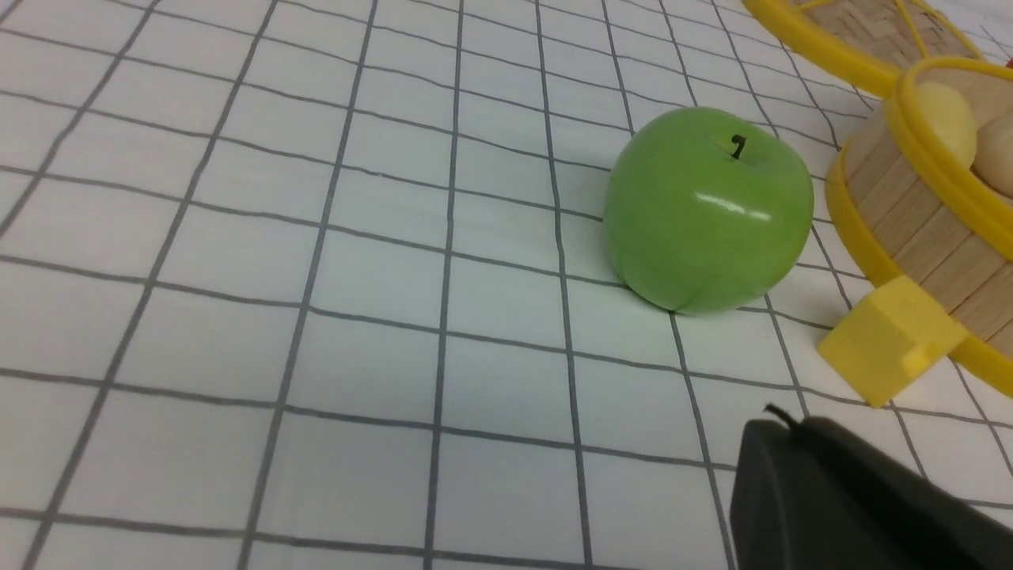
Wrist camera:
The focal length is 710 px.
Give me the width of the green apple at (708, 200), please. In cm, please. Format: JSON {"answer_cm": 7.4}
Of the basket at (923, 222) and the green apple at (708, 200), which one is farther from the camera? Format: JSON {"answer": "basket"}
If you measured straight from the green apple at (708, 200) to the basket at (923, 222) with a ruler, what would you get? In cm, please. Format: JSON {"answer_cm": 14.3}
